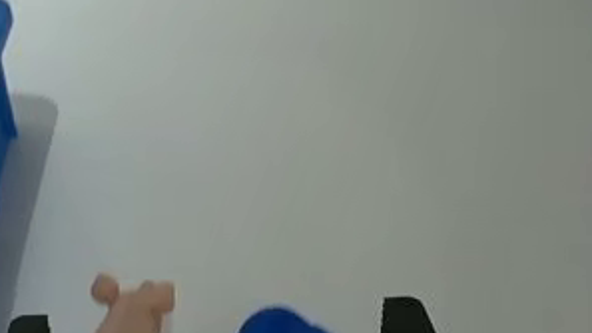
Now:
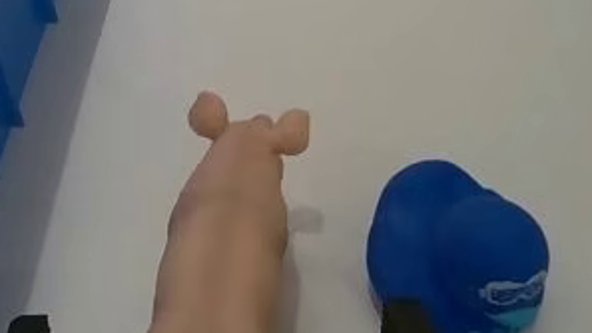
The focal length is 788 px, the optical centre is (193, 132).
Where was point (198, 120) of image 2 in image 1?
[98, 293]
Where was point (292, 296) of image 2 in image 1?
out of view
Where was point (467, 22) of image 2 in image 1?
[311, 187]
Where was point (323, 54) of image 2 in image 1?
[203, 221]
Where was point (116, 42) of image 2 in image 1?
[44, 223]
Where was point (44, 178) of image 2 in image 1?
out of view
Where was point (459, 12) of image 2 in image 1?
[306, 179]
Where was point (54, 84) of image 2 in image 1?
out of view
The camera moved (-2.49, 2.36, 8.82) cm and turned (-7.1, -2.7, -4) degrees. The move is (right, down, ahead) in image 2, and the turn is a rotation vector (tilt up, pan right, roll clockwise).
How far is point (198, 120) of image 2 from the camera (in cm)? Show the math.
Same point in image 1: (98, 293)
Lens distortion: small
Without the rotation = (98, 293) rotated by (7.1, 2.7, 4) degrees = (129, 187)
Shift in x = 129 - 198 = -69 px
Pixels from centre = 129 - 193 = -64 px
Depth = (focal length · move right - pixels from centre · move ahead) / shift = (788 · (-2.49) - (-64) · 8.82) / (-69) = (-1962.12 - (-564.48)) / (-69) = -1397.64 / (-69) = 20.3 cm
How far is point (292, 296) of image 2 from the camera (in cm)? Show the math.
Same point in image 1: out of view, so can't triangulate
Depth by eye ≈ 21.8 cm
